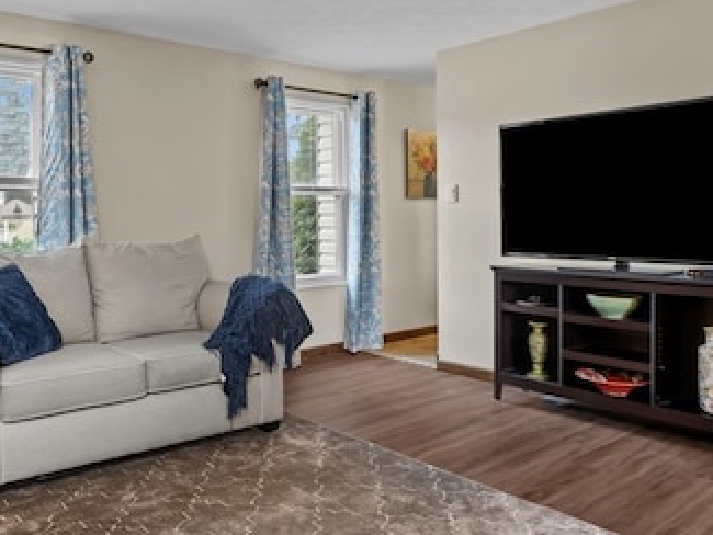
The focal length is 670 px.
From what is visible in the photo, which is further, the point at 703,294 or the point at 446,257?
the point at 446,257

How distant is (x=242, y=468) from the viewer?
2959 millimetres

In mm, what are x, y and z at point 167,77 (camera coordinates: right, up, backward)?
(-1258, 1259, -4302)

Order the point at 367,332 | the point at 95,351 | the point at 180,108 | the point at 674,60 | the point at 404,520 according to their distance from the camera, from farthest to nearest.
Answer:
the point at 367,332 → the point at 180,108 → the point at 674,60 → the point at 95,351 → the point at 404,520

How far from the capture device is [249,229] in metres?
4.84

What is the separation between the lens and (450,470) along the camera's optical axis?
3012 mm

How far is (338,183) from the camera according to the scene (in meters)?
5.52

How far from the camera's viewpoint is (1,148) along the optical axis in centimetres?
369

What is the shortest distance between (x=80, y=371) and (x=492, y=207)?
2.86m

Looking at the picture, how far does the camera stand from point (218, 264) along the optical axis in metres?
4.68

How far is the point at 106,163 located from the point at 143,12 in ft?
3.11

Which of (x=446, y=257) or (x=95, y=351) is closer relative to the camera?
(x=95, y=351)

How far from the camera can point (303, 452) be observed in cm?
316

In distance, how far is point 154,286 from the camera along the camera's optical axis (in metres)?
3.50

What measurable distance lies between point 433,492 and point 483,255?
85.6 inches

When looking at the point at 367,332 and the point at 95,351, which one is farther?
the point at 367,332

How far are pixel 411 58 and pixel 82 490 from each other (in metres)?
3.65

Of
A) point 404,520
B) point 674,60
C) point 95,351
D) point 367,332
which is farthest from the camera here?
point 367,332

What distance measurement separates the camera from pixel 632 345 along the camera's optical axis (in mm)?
3865

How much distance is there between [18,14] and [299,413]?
2.78 meters

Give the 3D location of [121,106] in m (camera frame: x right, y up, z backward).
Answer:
(-1.49, 1.02, -4.08)

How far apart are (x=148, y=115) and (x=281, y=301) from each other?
1.77 m

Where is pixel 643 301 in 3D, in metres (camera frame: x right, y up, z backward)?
(1.46, -0.17, -3.64)
